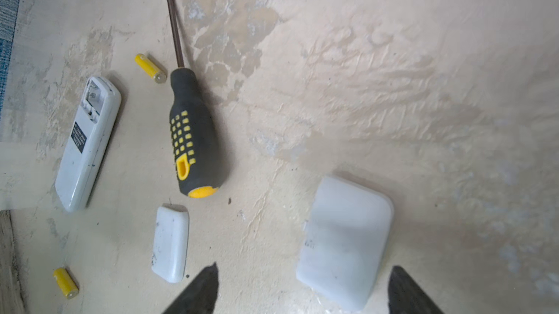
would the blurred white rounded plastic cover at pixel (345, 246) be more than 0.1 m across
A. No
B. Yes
A. No
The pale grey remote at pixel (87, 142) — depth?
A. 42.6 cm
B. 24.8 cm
B. 24.8 cm
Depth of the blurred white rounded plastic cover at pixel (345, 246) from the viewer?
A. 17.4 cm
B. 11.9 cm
B. 11.9 cm
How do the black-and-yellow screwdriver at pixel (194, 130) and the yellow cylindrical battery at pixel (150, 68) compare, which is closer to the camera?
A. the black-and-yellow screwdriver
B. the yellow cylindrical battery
A. the black-and-yellow screwdriver
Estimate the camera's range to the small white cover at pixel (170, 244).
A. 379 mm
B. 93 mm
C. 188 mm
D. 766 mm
C. 188 mm
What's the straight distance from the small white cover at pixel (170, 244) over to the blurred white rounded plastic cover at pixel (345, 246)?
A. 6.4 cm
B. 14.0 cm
B. 14.0 cm
